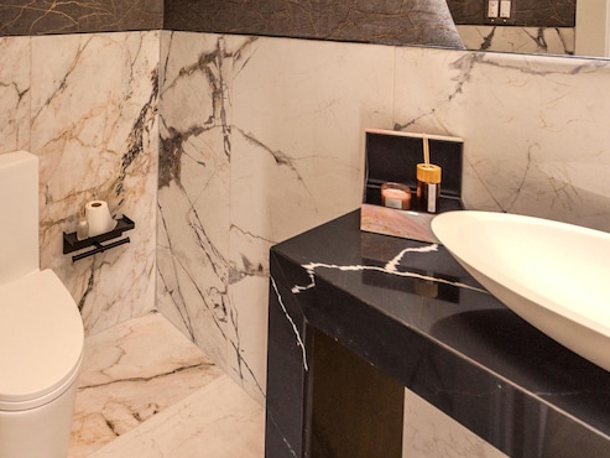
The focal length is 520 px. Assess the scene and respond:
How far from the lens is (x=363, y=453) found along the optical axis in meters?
1.32

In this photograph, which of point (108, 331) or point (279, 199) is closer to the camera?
point (279, 199)

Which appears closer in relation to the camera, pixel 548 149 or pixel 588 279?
pixel 588 279

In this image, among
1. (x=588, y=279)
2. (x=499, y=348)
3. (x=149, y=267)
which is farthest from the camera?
(x=149, y=267)

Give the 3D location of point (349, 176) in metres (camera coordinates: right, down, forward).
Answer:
(0.13, -0.15, 1.51)

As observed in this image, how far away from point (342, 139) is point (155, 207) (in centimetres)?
119

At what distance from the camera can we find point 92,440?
176 centimetres

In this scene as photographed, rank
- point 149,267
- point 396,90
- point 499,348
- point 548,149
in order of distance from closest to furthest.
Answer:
1. point 499,348
2. point 548,149
3. point 396,90
4. point 149,267

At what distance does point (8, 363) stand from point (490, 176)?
128 cm

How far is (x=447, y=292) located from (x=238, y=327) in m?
1.21

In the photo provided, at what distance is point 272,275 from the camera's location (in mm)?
1104

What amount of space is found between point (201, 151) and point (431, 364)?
148cm

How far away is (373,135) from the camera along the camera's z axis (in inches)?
52.0

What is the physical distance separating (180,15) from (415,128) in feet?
4.05

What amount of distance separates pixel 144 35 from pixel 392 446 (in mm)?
1818

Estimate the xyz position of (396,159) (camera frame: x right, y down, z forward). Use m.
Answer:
(0.23, -0.18, 1.30)

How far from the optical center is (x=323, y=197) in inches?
62.9

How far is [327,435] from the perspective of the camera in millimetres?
1142

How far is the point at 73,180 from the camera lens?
205 cm

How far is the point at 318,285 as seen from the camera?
99cm

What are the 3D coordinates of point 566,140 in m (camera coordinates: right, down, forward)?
(0.55, -0.19, 1.10)

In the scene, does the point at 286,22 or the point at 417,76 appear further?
the point at 286,22

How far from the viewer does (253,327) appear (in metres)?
1.94
